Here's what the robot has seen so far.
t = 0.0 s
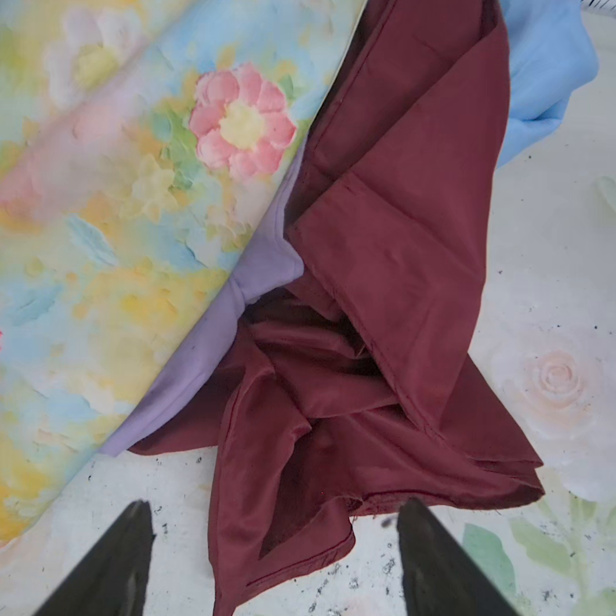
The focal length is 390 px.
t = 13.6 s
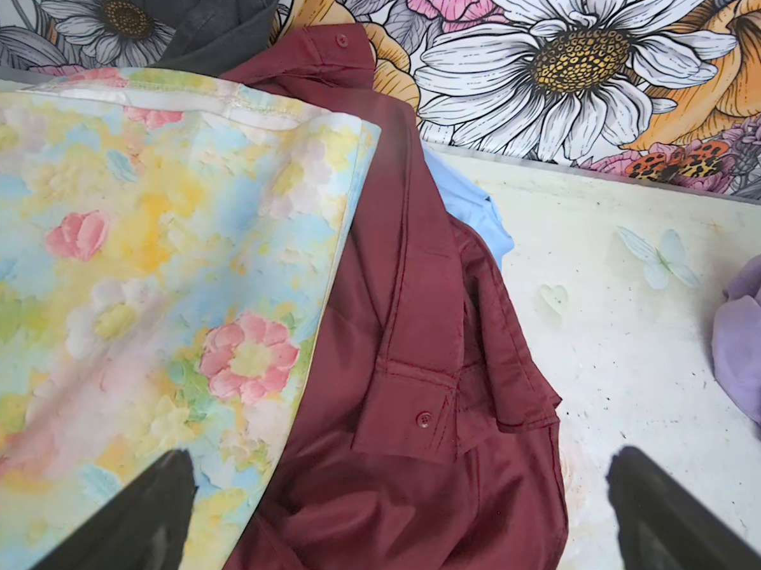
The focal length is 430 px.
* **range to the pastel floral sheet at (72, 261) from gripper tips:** 23.5 cm
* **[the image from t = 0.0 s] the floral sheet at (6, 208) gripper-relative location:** Left by 11.1 cm, up by 4.7 cm and forward by 10.3 cm
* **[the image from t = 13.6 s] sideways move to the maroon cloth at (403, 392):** Right by 0.2 cm
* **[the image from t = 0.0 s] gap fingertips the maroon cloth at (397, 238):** 15.1 cm
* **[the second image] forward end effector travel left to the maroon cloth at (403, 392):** 15.8 cm
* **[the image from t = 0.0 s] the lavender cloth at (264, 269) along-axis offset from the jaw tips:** 13.9 cm
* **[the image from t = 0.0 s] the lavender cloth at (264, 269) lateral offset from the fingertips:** Left by 0.5 cm
